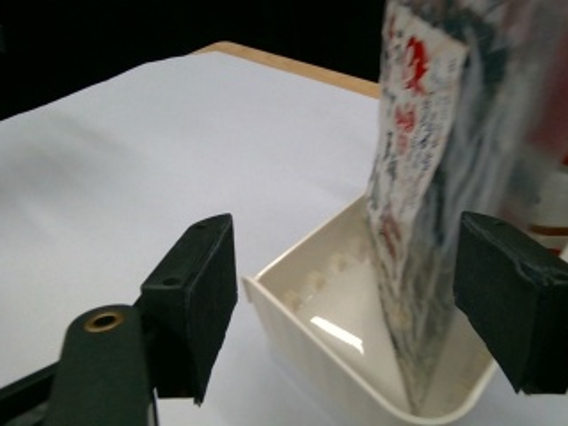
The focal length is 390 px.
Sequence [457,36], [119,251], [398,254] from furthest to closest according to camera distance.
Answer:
[119,251]
[398,254]
[457,36]

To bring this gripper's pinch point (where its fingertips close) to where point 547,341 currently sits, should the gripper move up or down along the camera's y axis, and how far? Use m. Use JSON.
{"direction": "down", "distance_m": 0.017}

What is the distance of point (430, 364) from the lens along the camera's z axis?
171 millimetres

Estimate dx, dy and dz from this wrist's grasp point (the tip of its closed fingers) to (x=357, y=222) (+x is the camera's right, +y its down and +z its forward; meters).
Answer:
(0.043, 0.001, 0.197)

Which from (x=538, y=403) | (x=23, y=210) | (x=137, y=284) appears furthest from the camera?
(x=23, y=210)

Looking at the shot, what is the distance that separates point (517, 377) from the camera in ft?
0.23

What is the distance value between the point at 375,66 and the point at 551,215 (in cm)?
167.4

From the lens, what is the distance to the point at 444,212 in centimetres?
14.5

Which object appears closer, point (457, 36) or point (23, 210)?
point (457, 36)

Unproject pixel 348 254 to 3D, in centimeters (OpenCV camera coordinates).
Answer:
(5.4, 3.4, 31.4)

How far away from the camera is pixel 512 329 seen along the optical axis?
0.234ft

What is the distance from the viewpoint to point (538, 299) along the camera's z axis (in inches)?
2.52

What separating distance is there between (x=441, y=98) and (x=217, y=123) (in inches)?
16.47

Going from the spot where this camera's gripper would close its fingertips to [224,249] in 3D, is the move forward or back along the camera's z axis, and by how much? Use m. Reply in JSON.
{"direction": "back", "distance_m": 0.024}

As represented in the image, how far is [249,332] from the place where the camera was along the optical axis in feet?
0.95

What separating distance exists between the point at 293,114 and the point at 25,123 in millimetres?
384

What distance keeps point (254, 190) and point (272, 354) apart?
0.18 m

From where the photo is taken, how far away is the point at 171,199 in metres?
0.41

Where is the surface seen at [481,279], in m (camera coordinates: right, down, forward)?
(0.044, 0.015, 0.082)

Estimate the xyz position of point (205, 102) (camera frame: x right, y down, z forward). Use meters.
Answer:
(-0.114, -0.162, 0.571)

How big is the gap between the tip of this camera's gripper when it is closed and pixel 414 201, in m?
0.06

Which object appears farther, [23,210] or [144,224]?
[23,210]

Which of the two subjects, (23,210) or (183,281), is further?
(23,210)

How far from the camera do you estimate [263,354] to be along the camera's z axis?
27.4 centimetres

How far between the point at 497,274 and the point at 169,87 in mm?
620

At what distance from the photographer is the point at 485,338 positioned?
0.265ft

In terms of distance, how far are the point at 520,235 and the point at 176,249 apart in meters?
0.07
